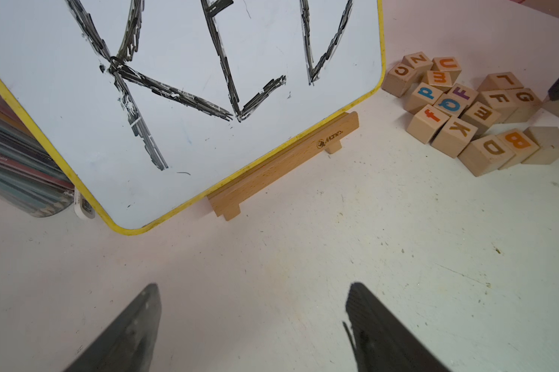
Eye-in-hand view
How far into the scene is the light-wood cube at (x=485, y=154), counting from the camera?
27.5 centimeters
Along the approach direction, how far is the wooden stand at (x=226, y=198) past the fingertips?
14.2 centimeters
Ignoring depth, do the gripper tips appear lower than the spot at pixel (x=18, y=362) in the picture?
no
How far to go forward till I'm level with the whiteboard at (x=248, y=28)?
18.4 centimeters
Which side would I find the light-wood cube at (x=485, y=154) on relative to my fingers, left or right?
right
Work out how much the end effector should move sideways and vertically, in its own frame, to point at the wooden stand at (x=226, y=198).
left: 2.6 centimeters, down: 5.9 centimeters
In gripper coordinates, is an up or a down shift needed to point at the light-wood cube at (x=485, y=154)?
down
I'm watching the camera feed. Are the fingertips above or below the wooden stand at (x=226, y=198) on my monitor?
below
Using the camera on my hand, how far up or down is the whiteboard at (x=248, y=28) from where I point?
up: 8.2 centimeters
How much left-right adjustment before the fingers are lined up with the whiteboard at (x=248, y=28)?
left: 0.4 centimeters
